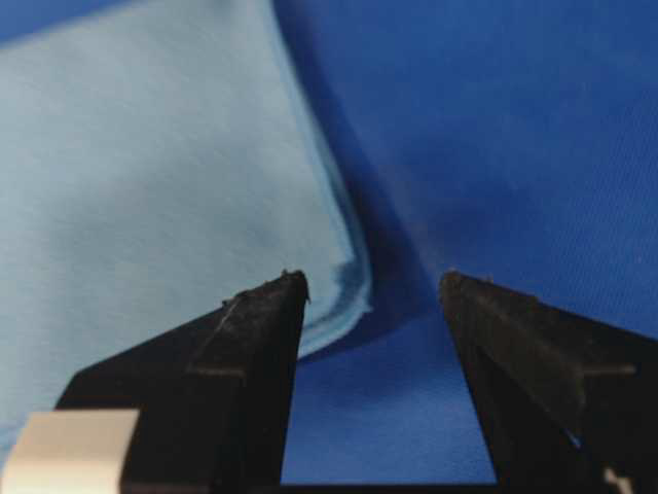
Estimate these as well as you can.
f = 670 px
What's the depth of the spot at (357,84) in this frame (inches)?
9.8 inches.
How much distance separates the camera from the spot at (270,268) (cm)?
22.9 centimeters.
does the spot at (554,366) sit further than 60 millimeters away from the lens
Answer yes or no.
Yes.
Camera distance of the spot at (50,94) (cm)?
24.7 centimeters.
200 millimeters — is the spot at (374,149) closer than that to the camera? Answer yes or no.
No.
